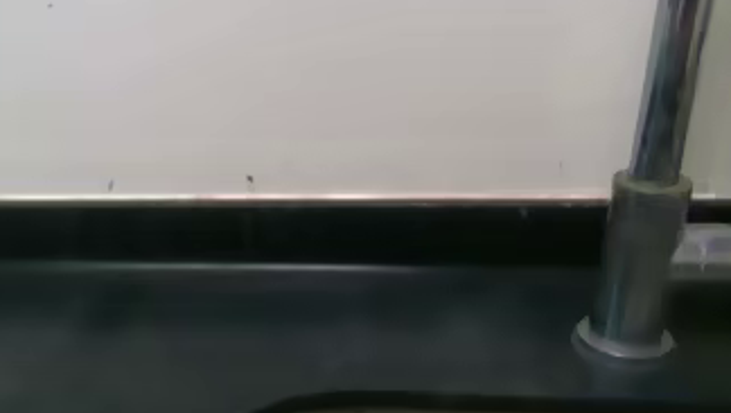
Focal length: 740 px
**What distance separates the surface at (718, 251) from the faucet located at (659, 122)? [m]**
about 0.078m

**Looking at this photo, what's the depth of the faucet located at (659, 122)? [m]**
about 0.374m

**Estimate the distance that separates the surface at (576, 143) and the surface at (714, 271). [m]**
about 0.117m

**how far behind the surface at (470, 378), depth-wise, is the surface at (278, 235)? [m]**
about 0.108m

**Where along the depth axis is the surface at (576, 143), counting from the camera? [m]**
about 0.478m

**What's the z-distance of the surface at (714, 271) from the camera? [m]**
about 0.398m

